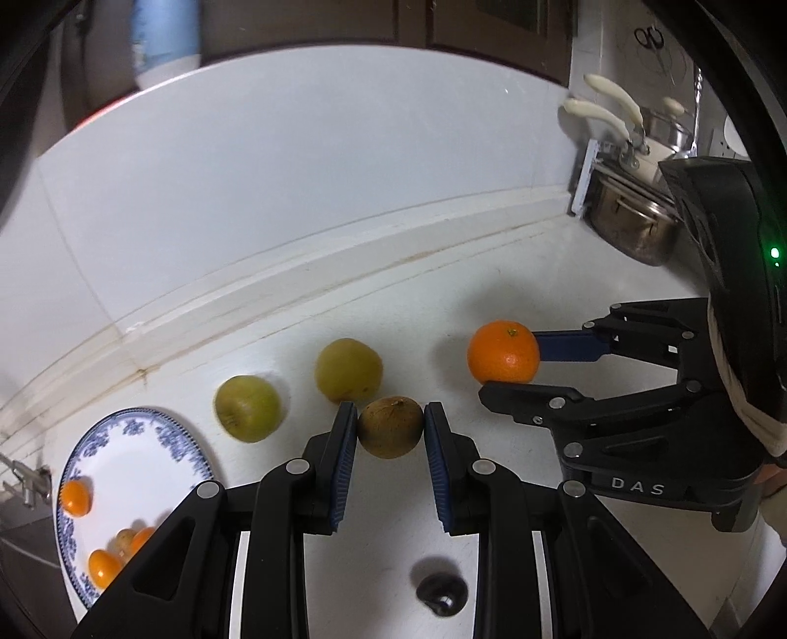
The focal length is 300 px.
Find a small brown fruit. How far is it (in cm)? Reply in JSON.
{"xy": [390, 426], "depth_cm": 11.1}
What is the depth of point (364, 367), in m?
0.200
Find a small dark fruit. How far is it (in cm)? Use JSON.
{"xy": [441, 587], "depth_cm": 11.6}
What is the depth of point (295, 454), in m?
0.194
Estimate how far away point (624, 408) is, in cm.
8.7
